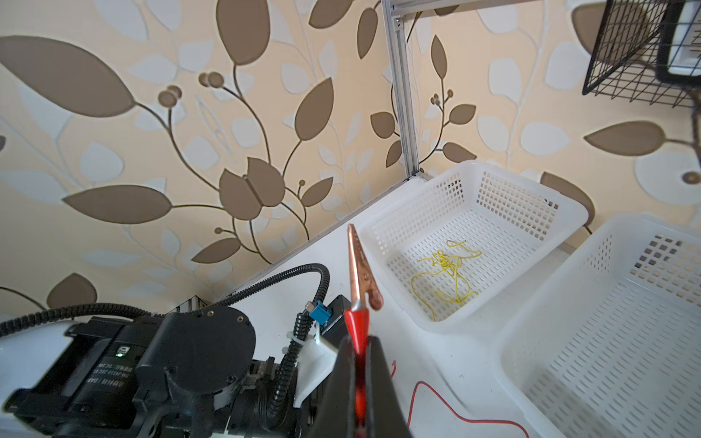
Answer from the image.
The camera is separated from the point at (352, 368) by 0.08m.
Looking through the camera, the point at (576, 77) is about 0.37m away.
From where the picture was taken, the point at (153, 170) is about 0.49m away.
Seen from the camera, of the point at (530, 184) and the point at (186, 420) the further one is the point at (530, 184).
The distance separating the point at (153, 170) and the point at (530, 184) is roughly 0.74m.
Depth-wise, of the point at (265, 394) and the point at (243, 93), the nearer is the point at (265, 394).
